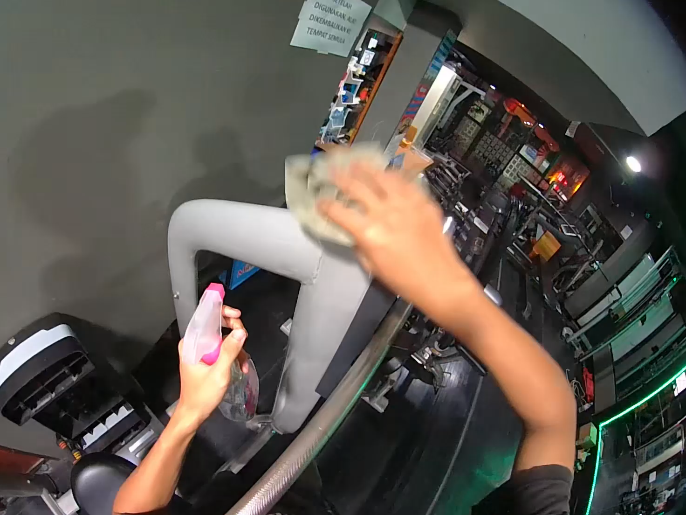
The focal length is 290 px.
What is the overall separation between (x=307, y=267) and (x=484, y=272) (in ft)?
3.719

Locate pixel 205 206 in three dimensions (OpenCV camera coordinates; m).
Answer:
(-0.264, -0.103, 0.508)

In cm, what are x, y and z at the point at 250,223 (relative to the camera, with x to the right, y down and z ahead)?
(-14.6, -5.5, 43.9)

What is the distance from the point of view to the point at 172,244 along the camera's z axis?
0.629 metres

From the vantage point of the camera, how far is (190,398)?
0.236 metres

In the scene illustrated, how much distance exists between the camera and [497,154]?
239.37 inches

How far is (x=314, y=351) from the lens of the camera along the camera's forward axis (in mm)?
492

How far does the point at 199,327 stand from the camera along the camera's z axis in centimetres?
23.2

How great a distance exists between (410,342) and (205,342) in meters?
0.295

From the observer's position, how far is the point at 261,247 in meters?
0.444

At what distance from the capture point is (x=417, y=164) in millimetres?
2285

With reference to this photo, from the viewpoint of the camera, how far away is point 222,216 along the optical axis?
1.561ft

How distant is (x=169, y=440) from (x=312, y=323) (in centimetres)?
28.9

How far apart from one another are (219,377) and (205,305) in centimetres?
7.3

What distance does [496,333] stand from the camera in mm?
234

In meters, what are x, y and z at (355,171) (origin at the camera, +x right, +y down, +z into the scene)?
(0.012, -0.078, 0.254)
